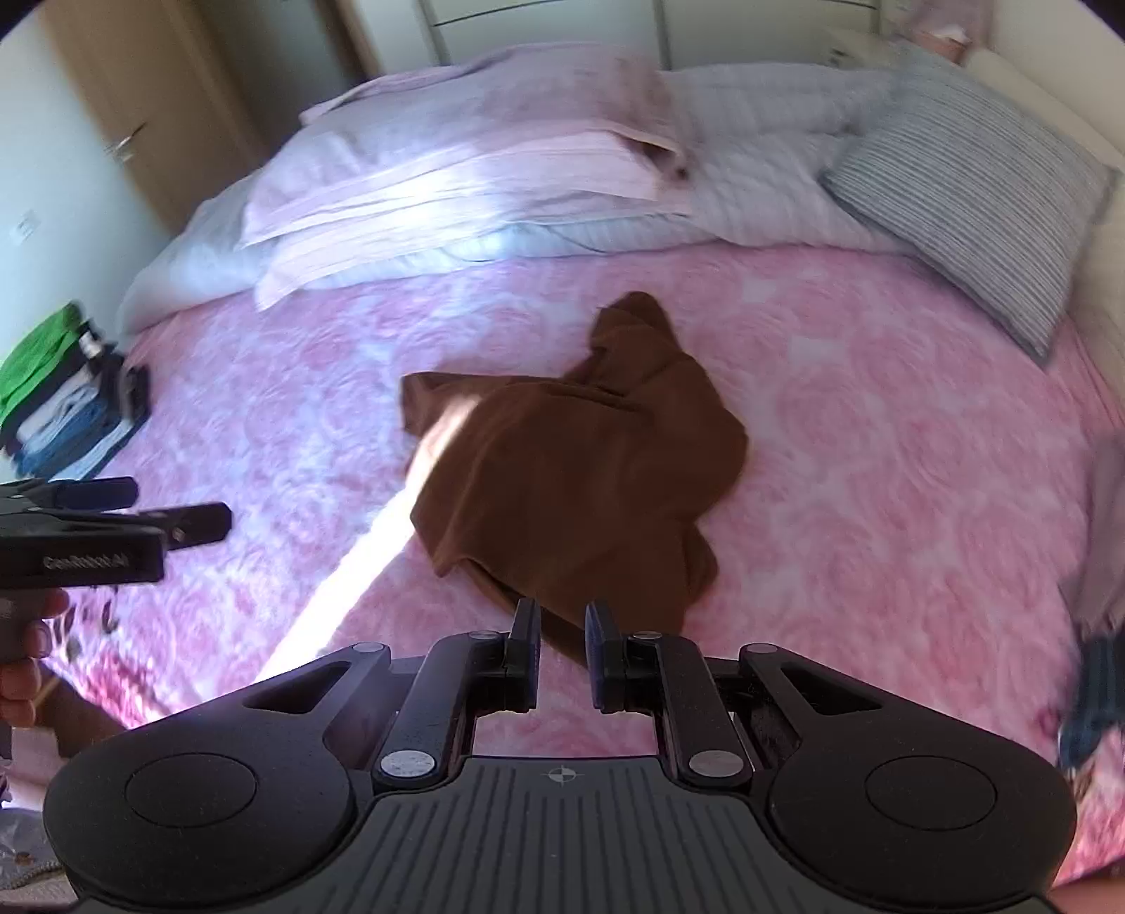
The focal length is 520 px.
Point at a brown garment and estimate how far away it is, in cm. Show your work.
Position in the image: (568, 493)
Endpoints: (425, 547), (742, 429)
Size in the image = sqrt((742 - 425)^2 + (547 - 429)^2) = 338 px
Actual size ≈ 33.9 cm
Depth = focal length * actual size / size in the image = 520 * 33.9 / 338 = 52.2 cm
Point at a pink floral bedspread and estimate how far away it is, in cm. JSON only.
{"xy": [900, 531], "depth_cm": 44.1}
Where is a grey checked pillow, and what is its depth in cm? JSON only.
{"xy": [955, 195], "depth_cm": 47.4}
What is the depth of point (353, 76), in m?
2.334
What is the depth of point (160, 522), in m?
0.157
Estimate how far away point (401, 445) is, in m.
0.622
